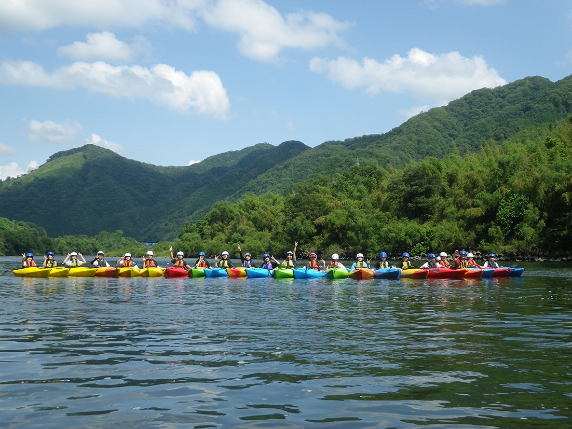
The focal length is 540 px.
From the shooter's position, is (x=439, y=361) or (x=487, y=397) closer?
(x=487, y=397)

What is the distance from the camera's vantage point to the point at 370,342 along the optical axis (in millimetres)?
9797

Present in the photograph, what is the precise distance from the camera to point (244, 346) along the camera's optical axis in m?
9.49

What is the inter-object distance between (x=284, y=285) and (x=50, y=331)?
44.2 ft

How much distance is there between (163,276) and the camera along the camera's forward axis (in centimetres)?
2919

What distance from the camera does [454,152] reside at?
236 feet

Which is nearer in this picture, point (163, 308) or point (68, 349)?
point (68, 349)

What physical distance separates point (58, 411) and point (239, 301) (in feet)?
36.2

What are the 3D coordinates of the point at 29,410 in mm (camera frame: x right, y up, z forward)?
(-2846, -2169, 5961)

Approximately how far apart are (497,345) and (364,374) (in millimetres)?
3336

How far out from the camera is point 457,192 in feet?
199

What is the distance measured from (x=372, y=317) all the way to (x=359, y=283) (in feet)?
37.6

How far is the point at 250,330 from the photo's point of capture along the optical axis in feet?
36.7

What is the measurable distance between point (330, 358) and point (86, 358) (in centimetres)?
388

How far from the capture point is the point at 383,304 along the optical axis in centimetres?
1620

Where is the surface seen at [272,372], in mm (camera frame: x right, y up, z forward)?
(-187, -2236, 7594)

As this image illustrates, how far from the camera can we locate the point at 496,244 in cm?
5169

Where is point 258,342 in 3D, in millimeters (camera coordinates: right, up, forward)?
(-498, -2342, 9820)

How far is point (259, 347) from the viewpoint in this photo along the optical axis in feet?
30.8

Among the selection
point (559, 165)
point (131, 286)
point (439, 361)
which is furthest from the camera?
point (559, 165)

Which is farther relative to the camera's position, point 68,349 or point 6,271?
point 6,271

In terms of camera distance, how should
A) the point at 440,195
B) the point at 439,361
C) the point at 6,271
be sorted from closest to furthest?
the point at 439,361
the point at 6,271
the point at 440,195

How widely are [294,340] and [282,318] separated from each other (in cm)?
290
